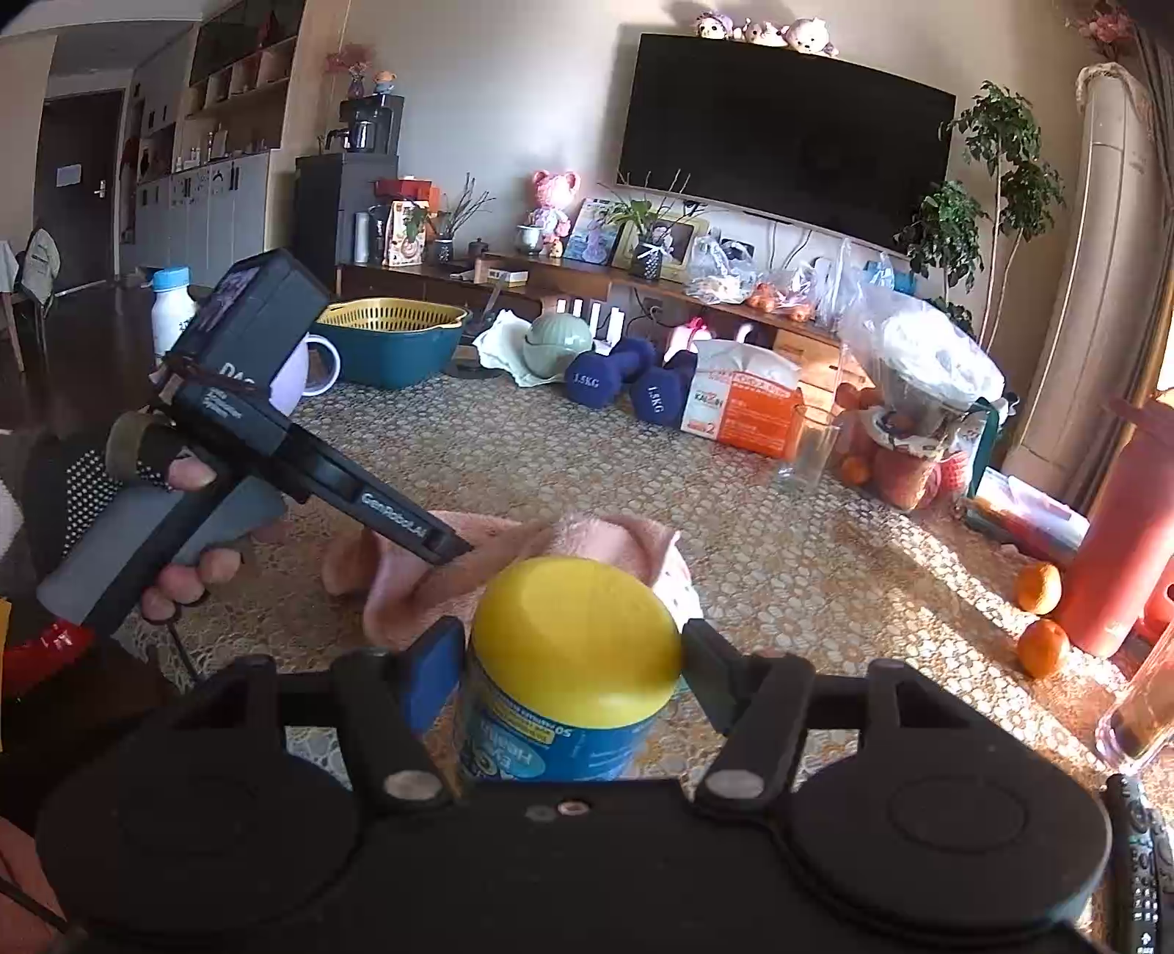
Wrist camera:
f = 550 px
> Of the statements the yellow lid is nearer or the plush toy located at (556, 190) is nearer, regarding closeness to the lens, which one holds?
the yellow lid is nearer
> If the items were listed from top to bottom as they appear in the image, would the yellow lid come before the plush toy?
no
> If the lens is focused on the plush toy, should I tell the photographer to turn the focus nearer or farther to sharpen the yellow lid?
nearer
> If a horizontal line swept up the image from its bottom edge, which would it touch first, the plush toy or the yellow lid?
the yellow lid
